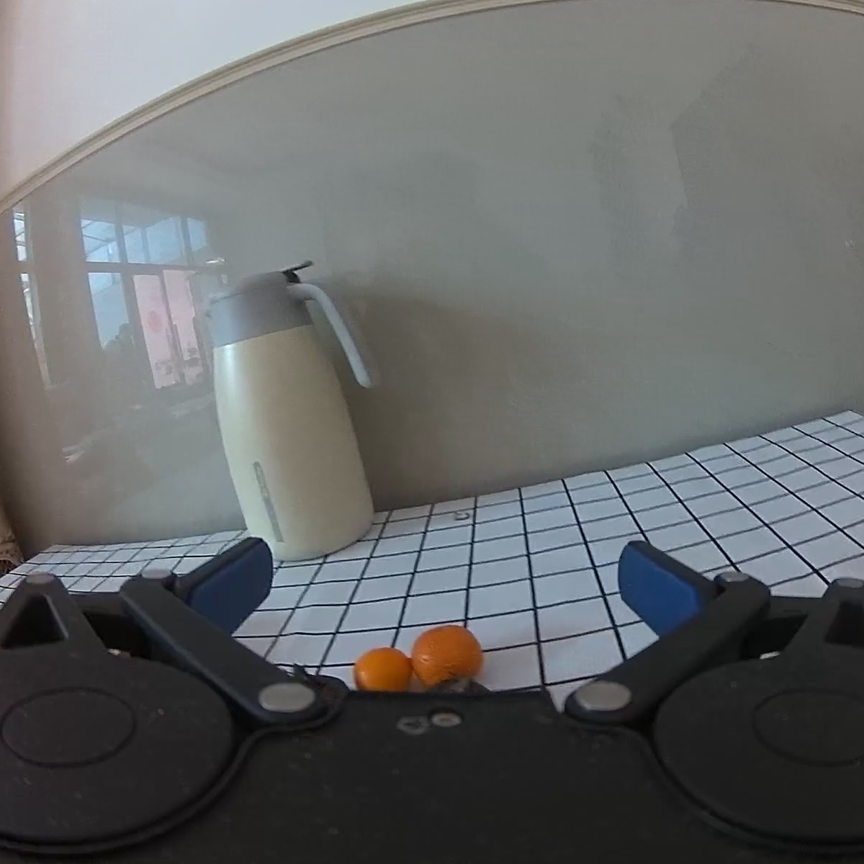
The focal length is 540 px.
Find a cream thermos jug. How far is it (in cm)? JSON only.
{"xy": [286, 426], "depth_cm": 47.2}
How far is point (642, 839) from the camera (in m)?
0.035
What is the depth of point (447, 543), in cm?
47.2
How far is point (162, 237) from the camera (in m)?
0.569
